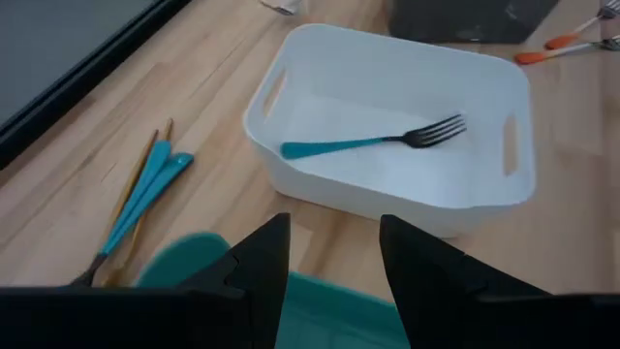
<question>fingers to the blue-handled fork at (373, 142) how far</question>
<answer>About 201 millimetres straight-line.</answer>
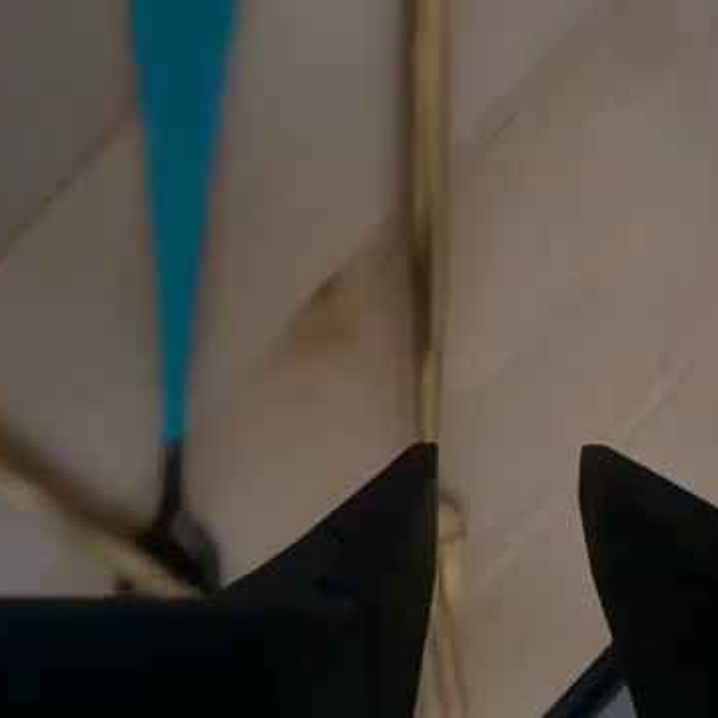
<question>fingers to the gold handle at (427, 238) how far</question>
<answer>About 60 millimetres straight-line.</answer>
